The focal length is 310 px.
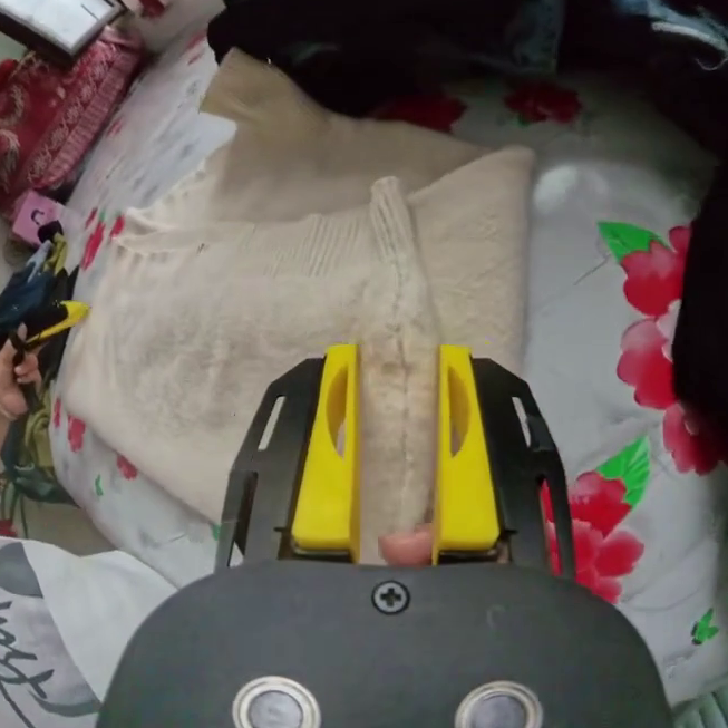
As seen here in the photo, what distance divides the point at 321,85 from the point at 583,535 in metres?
0.47

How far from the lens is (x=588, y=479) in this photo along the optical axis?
168mm

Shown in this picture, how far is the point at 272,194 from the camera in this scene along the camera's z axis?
289mm

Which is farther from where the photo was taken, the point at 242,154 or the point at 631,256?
the point at 242,154

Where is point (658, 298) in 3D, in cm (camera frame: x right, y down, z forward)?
(21.1, -4.7, 16.2)

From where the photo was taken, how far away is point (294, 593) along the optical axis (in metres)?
0.05

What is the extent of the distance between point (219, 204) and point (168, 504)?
1.125ft

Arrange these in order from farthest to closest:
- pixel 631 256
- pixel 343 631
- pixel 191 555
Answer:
pixel 191 555
pixel 631 256
pixel 343 631

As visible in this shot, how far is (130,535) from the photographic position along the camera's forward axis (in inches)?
12.85

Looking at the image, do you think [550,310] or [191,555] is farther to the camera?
[191,555]

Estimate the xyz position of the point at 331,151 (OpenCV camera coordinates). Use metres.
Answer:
(-0.035, -0.213, 0.274)

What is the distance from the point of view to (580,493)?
6.63 inches

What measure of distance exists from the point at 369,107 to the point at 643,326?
1.139 feet

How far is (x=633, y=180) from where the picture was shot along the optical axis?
0.575 feet

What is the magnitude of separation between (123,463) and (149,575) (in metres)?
0.15

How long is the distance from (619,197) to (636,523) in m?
0.25

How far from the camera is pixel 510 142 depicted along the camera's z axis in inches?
8.75

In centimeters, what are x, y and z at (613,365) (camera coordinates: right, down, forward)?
(16.8, 0.2, 17.2)

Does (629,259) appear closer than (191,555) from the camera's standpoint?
Yes

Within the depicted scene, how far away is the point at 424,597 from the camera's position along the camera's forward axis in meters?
0.04

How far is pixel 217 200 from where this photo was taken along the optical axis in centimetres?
31.7

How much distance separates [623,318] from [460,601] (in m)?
0.22

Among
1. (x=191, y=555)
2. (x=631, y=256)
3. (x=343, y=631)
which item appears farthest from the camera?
(x=191, y=555)
